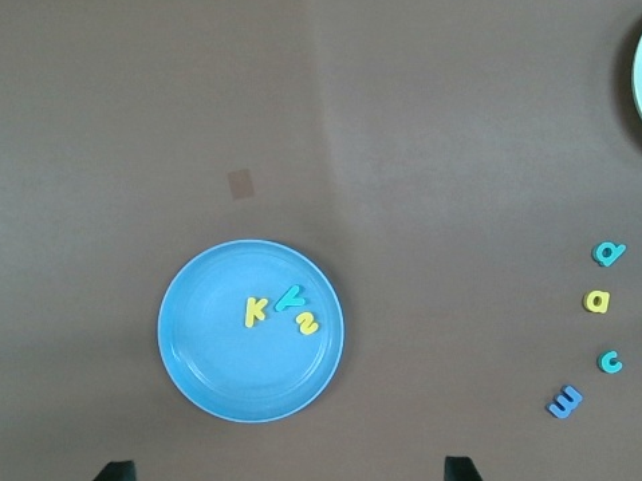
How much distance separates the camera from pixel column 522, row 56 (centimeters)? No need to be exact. approximately 58 cm
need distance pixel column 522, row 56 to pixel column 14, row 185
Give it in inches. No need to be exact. approximately 22 in
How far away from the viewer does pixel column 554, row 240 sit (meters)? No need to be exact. approximately 0.58 m
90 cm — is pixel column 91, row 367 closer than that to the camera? yes
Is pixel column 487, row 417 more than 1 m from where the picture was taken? no
